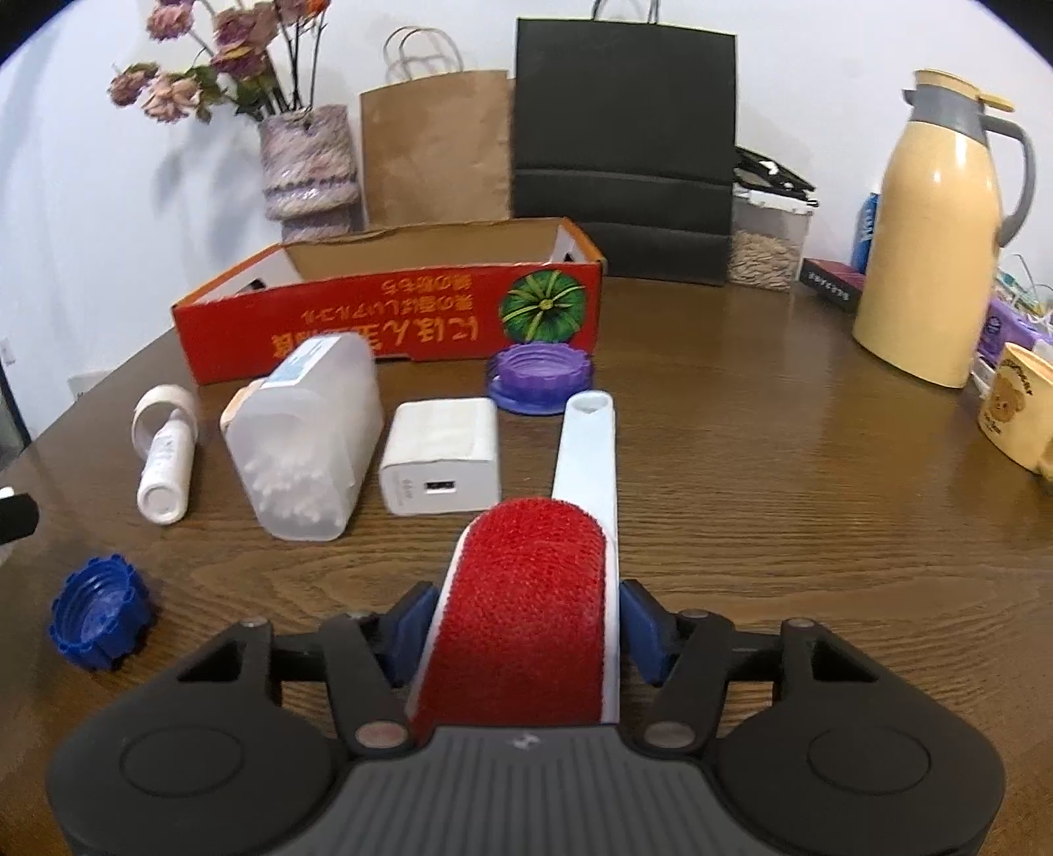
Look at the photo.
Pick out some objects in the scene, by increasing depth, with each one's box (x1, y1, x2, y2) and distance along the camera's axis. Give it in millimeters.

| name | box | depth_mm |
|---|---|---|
| clear plastic container | [226, 333, 384, 541] | 172 |
| white usb charger | [379, 398, 501, 516] | 199 |
| small white bottle | [132, 386, 197, 525] | 232 |
| purple plastic lid | [488, 342, 592, 415] | 267 |
| red cardboard box | [172, 219, 605, 384] | 304 |
| black paper bag | [513, 19, 736, 284] | 437 |
| flower vase | [260, 105, 360, 242] | 469 |
| clear plastic container | [728, 187, 814, 291] | 489 |
| red cardboard box | [799, 258, 865, 313] | 498 |
| brown paper bag | [361, 70, 510, 227] | 500 |

